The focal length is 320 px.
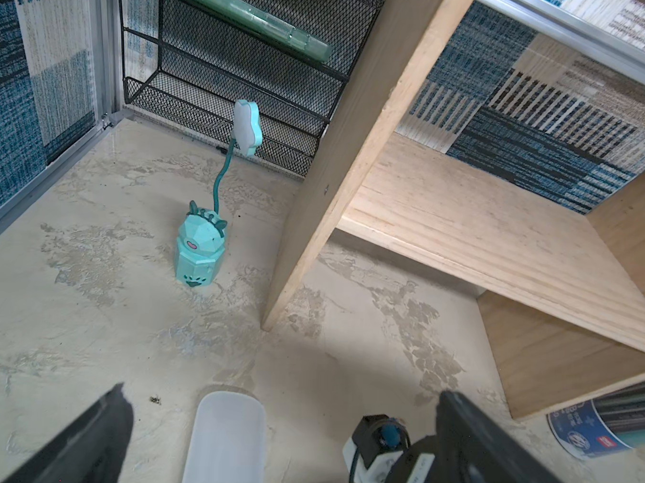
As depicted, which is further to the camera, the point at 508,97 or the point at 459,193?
the point at 508,97

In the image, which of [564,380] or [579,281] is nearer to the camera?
[579,281]

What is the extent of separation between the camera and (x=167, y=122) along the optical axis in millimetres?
599

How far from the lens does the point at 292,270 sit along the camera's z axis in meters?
0.34

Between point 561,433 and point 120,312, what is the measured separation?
2.046 feet

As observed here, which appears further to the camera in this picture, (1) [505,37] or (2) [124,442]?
(1) [505,37]

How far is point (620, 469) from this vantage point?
530 millimetres

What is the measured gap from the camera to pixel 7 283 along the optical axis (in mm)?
322

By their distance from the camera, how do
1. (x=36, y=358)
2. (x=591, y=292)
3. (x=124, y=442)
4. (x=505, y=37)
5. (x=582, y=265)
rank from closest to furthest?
(x=124, y=442)
(x=36, y=358)
(x=591, y=292)
(x=582, y=265)
(x=505, y=37)

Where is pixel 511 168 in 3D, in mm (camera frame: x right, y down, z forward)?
(357, -134, 655)

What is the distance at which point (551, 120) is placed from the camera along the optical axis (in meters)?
0.59

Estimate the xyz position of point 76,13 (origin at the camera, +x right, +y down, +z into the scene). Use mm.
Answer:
(-363, -315, 418)

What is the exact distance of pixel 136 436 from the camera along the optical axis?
0.30 metres

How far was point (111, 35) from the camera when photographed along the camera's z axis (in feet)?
1.57

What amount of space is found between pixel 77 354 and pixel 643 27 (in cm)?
82.5

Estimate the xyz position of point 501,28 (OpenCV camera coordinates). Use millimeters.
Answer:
(263, -300, 498)

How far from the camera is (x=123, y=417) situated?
84 millimetres

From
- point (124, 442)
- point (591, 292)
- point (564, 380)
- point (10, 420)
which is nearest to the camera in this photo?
point (124, 442)

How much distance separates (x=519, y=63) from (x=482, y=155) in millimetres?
155

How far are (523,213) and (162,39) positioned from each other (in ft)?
1.97

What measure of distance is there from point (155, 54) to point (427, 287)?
62.3 cm

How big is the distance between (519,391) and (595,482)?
0.13 meters

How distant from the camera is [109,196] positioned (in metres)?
0.45
